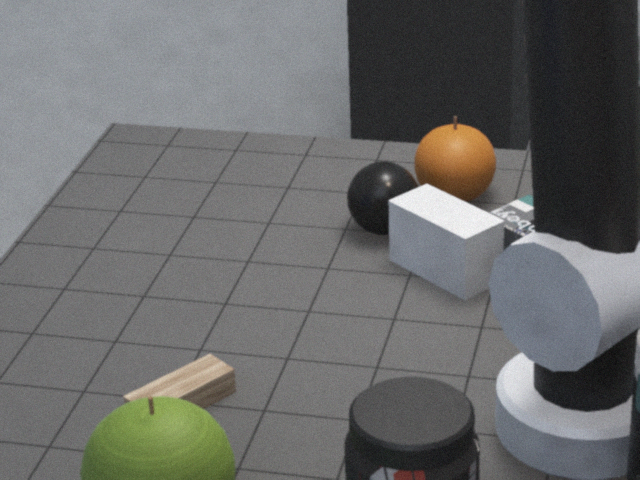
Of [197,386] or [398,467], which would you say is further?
[197,386]

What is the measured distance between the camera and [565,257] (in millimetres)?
815

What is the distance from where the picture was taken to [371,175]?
1106 millimetres

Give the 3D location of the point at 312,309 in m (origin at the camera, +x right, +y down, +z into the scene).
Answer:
(-0.005, 0.046, 1.045)

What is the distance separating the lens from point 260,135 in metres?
1.29

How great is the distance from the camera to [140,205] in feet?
3.89

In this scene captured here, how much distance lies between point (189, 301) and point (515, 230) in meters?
0.23

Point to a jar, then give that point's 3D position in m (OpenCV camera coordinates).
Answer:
(412, 432), at (0.043, 0.089, 0.722)

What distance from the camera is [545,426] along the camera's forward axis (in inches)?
34.05

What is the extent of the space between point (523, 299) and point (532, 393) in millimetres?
70

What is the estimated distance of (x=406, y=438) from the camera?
0.72 metres

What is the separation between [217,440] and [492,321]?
27.0 centimetres

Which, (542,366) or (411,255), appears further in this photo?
(411,255)

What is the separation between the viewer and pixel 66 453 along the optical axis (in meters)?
0.92

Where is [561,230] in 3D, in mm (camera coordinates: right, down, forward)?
(128, -5, 826)

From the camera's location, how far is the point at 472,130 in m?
1.15

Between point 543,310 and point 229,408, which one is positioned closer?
point 543,310

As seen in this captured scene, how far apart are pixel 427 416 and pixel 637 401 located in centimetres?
14.0
